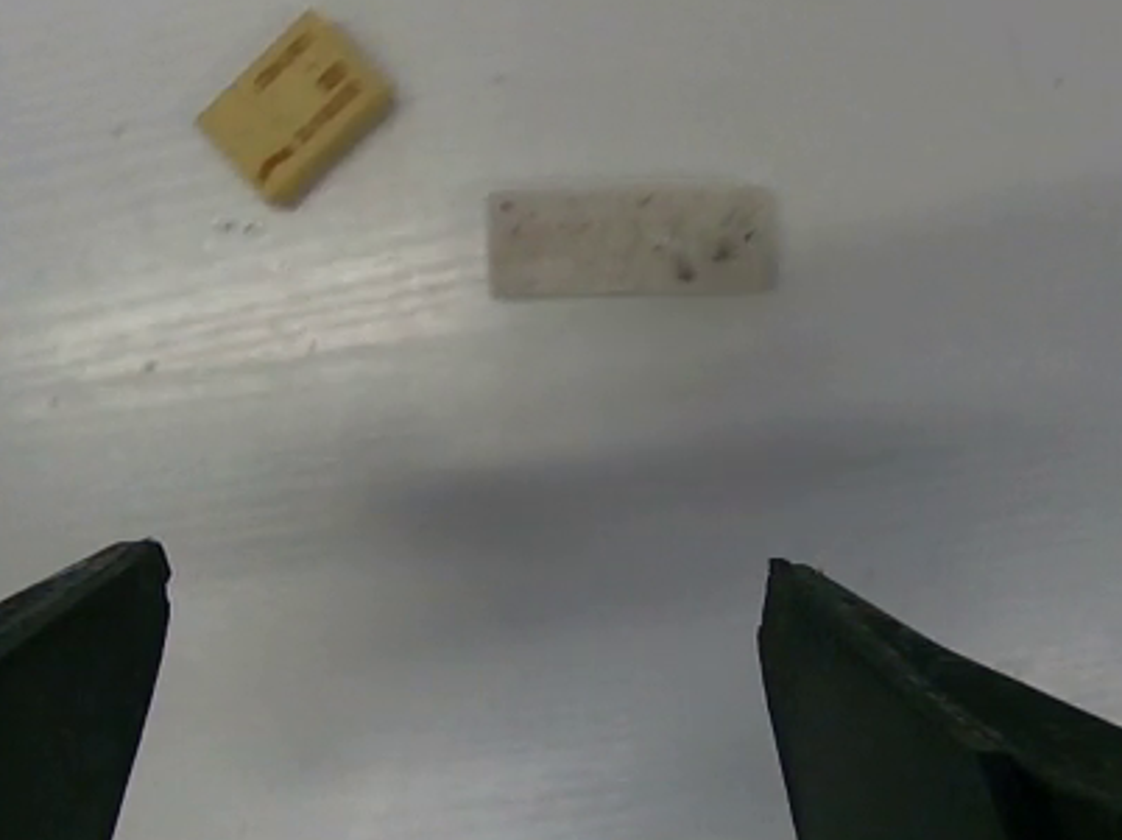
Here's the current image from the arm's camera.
Question: length the white speckled block at (651,238) please
A rough figure will do.
Answer: 2 inches

Question: Exceeds 2 inches in width: the white speckled block at (651,238)? (Y/N)
Answer: N

